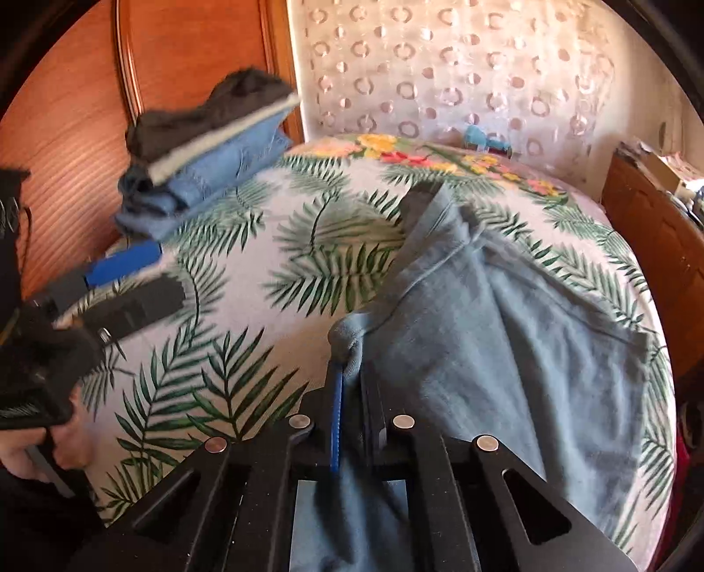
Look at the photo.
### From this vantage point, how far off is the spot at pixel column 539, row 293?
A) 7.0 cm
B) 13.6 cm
B

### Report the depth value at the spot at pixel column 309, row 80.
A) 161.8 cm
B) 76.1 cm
A

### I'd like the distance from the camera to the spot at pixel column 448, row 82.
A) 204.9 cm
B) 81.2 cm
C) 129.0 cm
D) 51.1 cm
C

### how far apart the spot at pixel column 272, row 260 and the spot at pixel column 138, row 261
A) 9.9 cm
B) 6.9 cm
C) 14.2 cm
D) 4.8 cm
A

